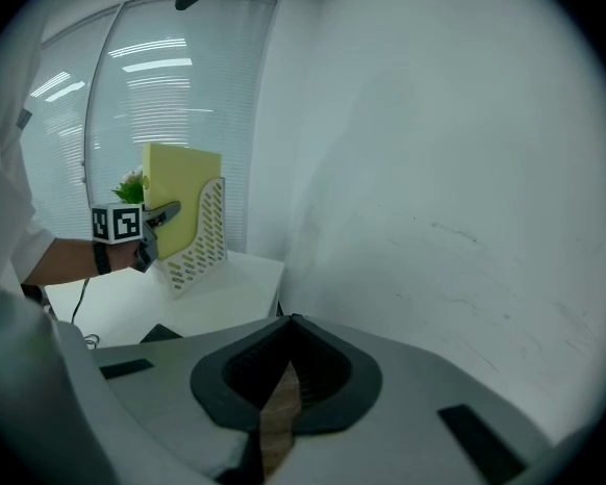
the white perforated file holder at [201, 239] depth from viewpoint: 432mm.
excess range of the spot at [241, 141] relative to the spot at [429, 215]: 498mm.
estimated 3D distance, the spot at [429, 215] to the white perforated file holder at [201, 239]: 606mm.
